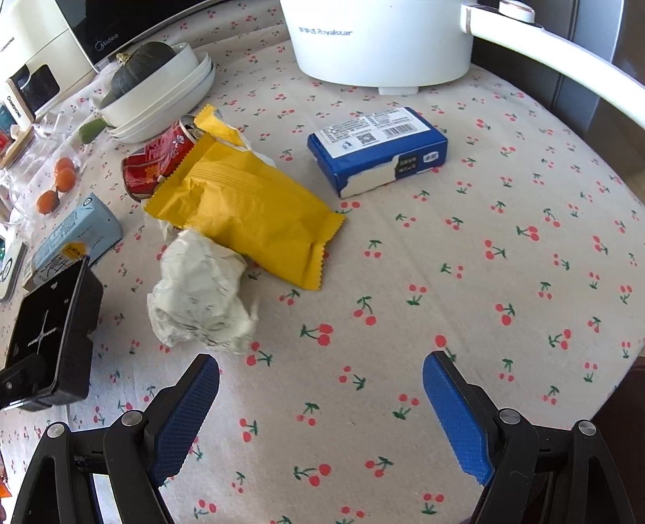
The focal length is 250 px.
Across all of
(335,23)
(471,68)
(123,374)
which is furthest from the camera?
(471,68)

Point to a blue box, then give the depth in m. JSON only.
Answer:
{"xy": [379, 148], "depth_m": 0.180}

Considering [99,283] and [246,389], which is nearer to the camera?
[246,389]

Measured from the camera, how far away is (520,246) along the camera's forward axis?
0.501 feet

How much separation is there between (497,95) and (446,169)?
16.6cm

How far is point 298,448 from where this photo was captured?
0.123 meters

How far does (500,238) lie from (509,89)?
243 mm

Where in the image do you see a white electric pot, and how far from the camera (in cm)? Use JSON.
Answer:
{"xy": [383, 36], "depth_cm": 19.3}

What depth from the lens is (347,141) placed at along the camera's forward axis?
18.9 cm

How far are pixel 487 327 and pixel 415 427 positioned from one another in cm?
6.5

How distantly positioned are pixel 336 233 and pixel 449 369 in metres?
0.112

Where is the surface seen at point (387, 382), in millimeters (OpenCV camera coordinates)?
(32, 55, 132)

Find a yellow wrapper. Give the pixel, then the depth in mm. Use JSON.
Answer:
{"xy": [246, 205], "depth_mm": 159}

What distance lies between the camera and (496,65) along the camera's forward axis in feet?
1.072

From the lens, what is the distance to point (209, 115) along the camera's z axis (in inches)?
6.72

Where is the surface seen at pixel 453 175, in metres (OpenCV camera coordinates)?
(0.096, -0.070, 0.189)

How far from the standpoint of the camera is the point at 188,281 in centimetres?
13.7

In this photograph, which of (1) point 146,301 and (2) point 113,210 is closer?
(1) point 146,301

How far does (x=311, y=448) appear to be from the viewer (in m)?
0.122

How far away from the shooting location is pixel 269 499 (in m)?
0.112
